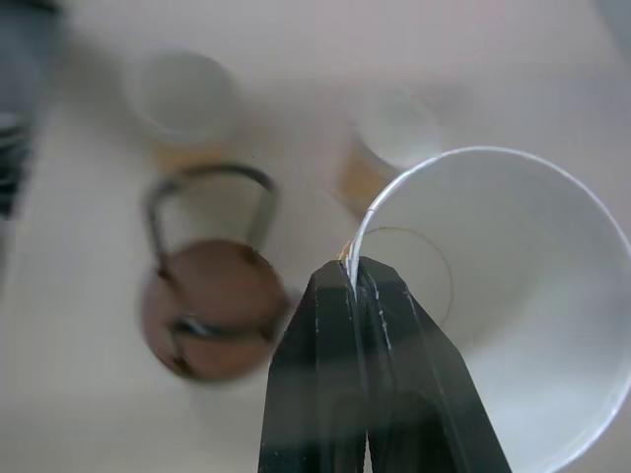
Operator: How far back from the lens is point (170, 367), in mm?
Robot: 264
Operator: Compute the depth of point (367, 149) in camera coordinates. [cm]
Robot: 29.3
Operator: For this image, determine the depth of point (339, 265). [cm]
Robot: 8.7
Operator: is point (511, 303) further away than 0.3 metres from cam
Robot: no
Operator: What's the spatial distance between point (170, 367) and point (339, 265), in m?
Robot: 0.221
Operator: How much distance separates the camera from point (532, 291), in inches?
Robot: 4.8
